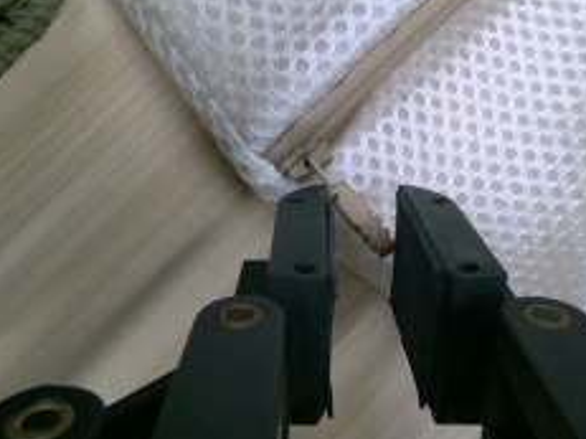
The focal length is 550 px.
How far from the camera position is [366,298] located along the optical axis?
0.400 ft

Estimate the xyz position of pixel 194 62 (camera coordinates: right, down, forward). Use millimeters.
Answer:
(-19, -30, 107)

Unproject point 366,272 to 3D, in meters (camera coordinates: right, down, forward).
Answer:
(0.015, 0.010, 0.107)

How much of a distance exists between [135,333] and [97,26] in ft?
0.221

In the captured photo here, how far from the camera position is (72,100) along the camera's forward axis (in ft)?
0.399

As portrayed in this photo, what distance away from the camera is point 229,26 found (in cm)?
10.5

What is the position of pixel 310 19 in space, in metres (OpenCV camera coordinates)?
(0.004, -0.039, 0.107)

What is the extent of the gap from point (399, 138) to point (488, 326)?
50 millimetres

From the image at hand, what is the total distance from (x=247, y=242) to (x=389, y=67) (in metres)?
0.048

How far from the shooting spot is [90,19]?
0.124 metres

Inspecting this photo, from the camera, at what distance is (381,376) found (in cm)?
12.1

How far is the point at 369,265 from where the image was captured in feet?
0.349

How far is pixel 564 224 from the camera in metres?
0.113

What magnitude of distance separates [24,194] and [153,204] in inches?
1.05

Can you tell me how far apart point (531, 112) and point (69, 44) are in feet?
0.333

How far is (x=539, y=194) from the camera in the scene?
0.375 ft

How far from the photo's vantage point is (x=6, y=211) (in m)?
0.118
